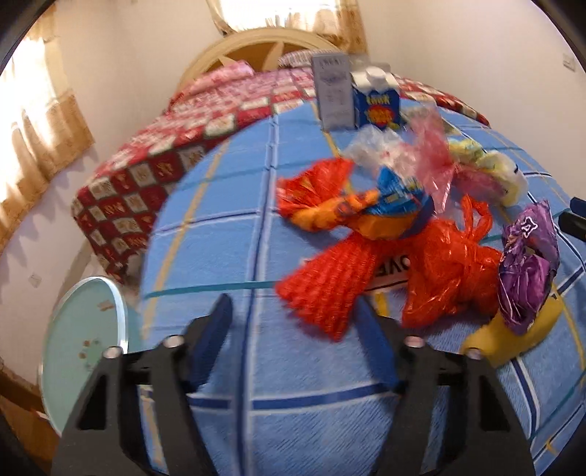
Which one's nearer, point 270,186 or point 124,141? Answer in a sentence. That would be point 270,186.
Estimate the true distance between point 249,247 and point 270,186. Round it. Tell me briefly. Looks like 8 centimeters.
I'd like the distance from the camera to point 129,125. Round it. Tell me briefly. Somewhere near 180 centimeters.
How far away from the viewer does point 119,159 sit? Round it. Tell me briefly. Roughly 63 centimeters.
